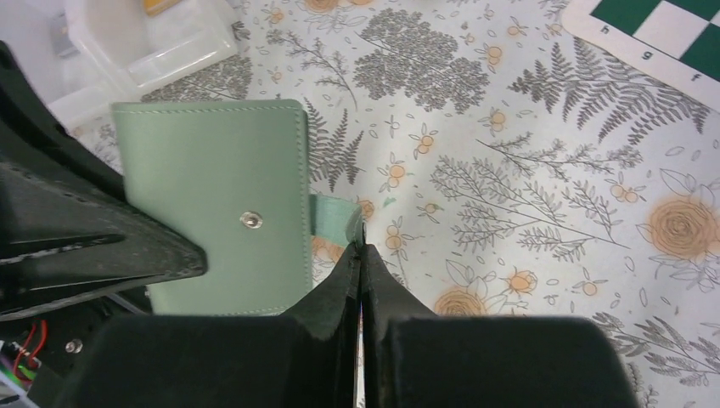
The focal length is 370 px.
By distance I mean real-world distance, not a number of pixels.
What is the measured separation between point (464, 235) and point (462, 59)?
0.153 meters

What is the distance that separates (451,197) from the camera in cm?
30.3

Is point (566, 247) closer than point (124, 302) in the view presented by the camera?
Yes

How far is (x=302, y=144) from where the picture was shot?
0.524ft

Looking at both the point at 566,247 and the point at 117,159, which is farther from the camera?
the point at 117,159

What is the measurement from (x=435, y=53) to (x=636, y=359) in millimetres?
284

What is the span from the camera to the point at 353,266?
0.382 ft

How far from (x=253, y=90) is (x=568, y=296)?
1.090 ft

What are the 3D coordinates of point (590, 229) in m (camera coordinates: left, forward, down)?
(-0.172, 0.275, 0.016)

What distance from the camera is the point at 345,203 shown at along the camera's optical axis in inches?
6.38

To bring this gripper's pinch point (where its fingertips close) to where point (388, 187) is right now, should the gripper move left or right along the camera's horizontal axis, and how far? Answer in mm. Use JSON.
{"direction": "right", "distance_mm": 22}

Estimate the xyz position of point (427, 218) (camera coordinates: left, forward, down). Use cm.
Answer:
(-5.3, 30.5, 0.9)

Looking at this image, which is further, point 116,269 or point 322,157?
point 322,157

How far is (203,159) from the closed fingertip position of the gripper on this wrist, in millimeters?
76

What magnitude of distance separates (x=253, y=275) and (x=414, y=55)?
25.0 cm

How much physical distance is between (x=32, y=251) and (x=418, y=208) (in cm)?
24.2

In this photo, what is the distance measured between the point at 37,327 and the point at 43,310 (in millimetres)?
305

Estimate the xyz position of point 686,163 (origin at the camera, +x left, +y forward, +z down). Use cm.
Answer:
(-23.7, 26.7, -3.3)

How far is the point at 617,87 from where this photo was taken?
11.24 inches

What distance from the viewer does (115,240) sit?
151mm

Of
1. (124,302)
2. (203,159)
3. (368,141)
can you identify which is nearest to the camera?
(203,159)

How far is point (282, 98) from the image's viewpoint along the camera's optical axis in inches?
13.95

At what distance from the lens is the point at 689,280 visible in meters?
0.256

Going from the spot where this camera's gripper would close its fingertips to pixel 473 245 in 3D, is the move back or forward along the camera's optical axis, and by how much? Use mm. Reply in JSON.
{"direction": "forward", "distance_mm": 144}

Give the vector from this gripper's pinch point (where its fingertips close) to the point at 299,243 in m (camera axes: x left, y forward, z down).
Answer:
(0.029, 0.024, -0.002)

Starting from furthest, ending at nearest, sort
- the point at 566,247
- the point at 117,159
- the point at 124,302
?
1. the point at 117,159
2. the point at 124,302
3. the point at 566,247

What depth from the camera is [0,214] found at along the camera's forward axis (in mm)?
136
